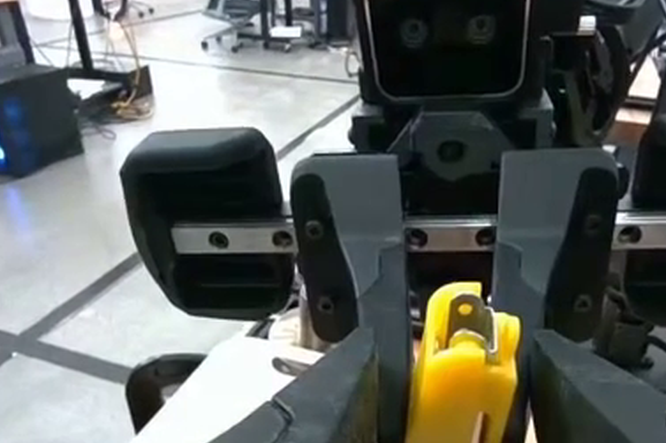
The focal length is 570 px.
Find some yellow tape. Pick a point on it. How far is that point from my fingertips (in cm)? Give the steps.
Where the fingertips would meet: at (456, 368), depth: about 11.0 cm
Yellow tape: at (456, 387), depth: about 9.4 cm
Ahead = object depth - fingertip depth = 9.4 - 11.0 = -1.6 cm
Right of the fingertips: about -0.1 cm
Down from the fingertips: about 0.0 cm
Distance = sqrt(ahead^2 + right^2 + down^2) = sqrt((-1.6)^2 + (-0.1)^2 + 0.0^2) = 1.6 cm
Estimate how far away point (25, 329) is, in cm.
207.7
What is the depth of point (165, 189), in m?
0.17
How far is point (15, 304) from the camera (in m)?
2.21
